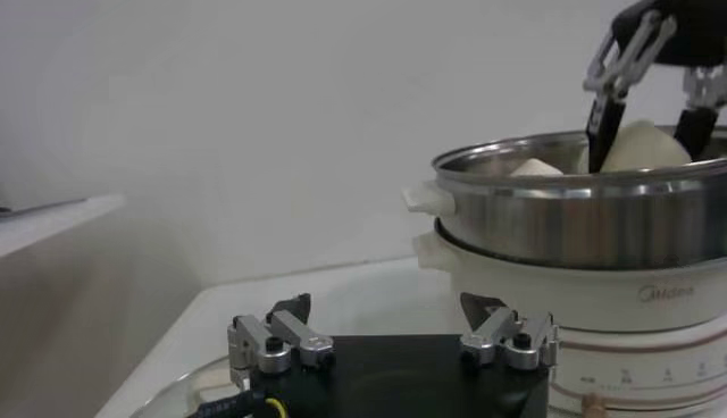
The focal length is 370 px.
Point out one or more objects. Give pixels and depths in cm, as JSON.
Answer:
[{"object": "bun", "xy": [645, 148], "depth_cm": 27.3}, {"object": "steamer", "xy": [581, 215], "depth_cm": 26.6}]

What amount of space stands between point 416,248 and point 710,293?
24.5cm

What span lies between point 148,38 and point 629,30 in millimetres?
671

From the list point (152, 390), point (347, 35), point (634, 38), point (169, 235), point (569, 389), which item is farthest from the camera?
point (169, 235)

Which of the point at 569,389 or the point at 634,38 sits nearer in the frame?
the point at 634,38

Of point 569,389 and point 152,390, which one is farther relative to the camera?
point 152,390

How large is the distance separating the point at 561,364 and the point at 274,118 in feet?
1.825

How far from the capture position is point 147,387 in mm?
452

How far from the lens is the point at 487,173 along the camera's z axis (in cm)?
48.2

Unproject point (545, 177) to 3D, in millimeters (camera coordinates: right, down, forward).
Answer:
(131, -25, 273)

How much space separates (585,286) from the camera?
0.928ft

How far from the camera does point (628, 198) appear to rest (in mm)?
252

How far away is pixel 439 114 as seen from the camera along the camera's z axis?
665mm

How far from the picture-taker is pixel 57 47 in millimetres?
610

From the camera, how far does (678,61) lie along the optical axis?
0.261m

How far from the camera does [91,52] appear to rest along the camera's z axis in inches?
24.17

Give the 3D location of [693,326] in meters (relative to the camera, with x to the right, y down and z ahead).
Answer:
(0.249, 0.087, 0.282)

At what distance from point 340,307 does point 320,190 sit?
8.78 inches
